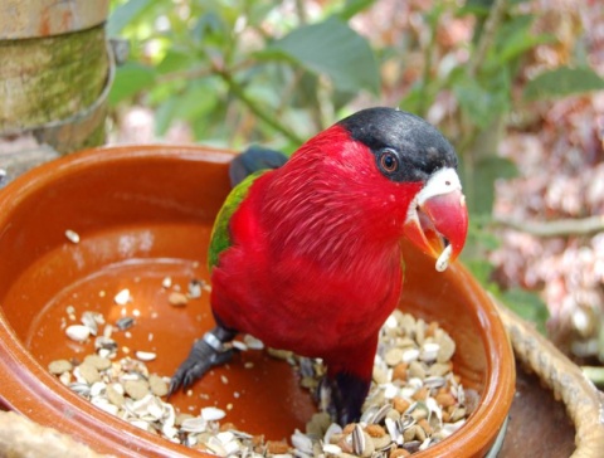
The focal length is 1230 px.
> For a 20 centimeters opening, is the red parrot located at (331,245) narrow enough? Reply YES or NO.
YES
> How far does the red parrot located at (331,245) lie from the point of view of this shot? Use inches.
18 inches
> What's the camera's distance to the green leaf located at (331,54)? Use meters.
0.63 meters
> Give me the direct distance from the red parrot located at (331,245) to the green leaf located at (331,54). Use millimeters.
199 millimeters
